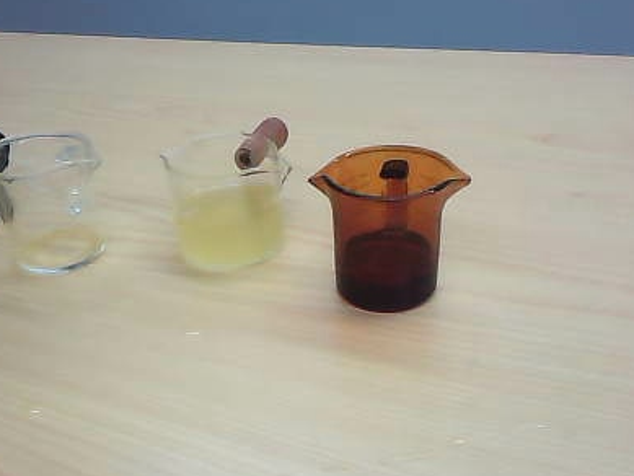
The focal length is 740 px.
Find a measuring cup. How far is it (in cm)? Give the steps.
Location: (228, 215)
Opposite edges: (174, 211), (279, 190)
Apparent size = √((279 - 174)² + (211 - 190)²) = 107 px
Real size ≈ 5.8 cm
Distance = focal length · real size / apparent size = 740 · 5.8 / 107 = 40.1 cm
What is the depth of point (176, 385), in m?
0.323
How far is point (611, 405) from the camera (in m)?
0.293
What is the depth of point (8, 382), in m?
0.334
